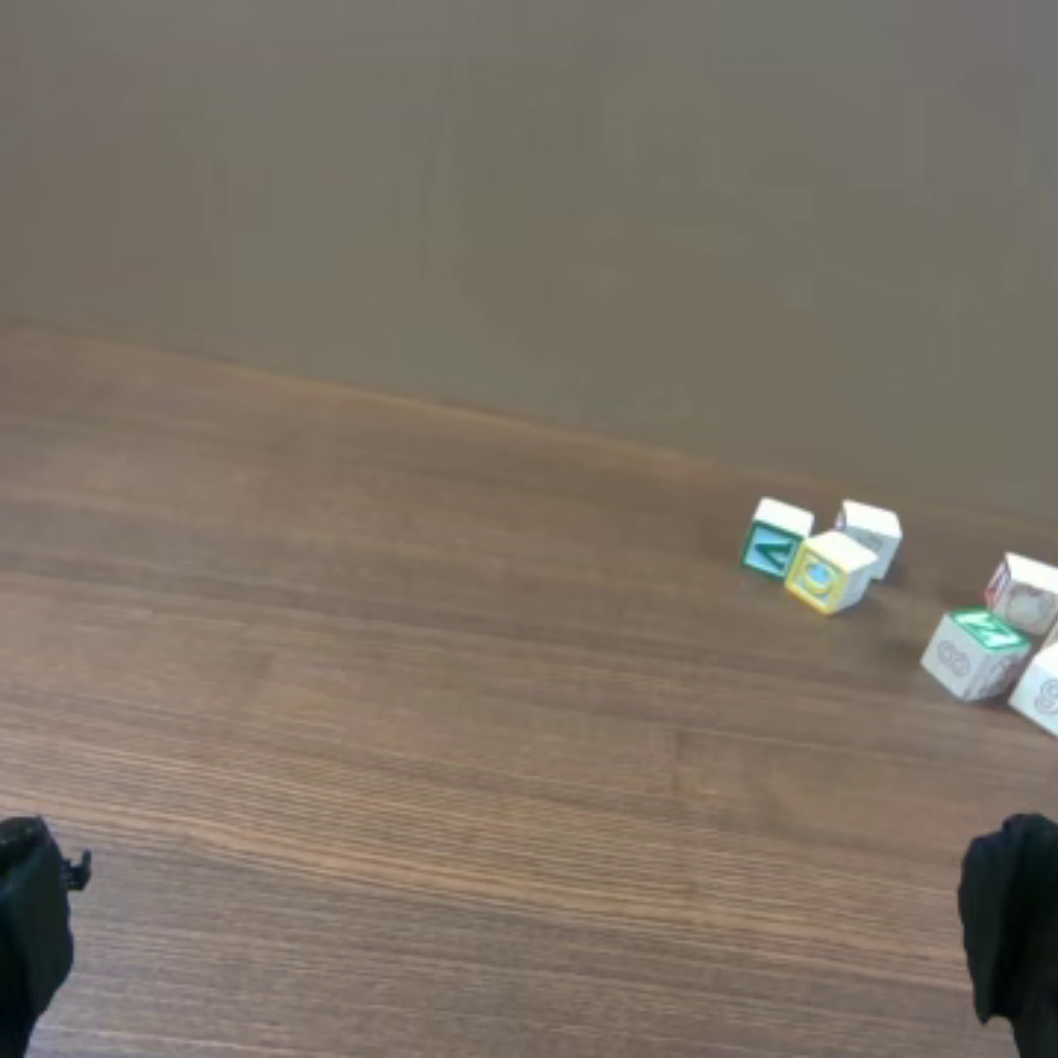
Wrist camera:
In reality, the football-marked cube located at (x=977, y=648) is 39 millimetres wide.
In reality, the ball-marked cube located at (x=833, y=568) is 41 millimetres wide.
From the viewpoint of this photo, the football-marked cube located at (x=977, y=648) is 437 millimetres away.
